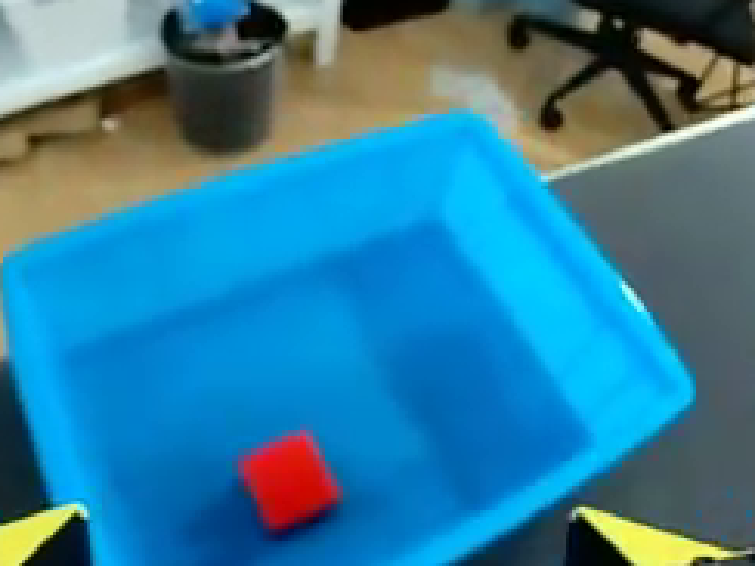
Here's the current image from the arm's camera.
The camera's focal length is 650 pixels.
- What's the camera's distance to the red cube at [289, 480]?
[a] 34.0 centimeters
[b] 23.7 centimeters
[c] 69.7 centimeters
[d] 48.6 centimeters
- [b] 23.7 centimeters
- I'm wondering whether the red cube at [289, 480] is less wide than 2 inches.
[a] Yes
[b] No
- [a] Yes
